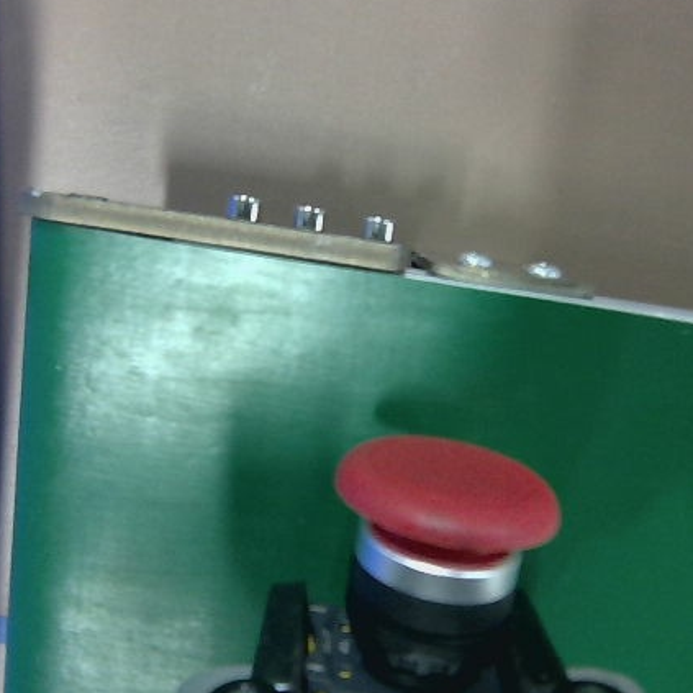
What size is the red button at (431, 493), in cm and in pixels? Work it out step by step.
Physical span ≈ 4.1 cm
Opposite edges: (337, 471), (559, 525)
Span in pixels = sqrt((559 - 337)^2 + (525 - 471)^2) = 228 px
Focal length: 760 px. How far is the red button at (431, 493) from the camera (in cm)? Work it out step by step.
Distance = focal length * physical span / span in pixels = 760 * 4.1 / 228 = 13.7 cm
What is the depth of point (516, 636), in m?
0.136
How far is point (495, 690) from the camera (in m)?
0.134
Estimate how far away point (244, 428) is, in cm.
16.3
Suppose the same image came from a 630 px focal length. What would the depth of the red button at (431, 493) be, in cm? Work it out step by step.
Distance = focal length * physical span / span in pixels = 630 * 4.1 / 228 = 11.3 cm
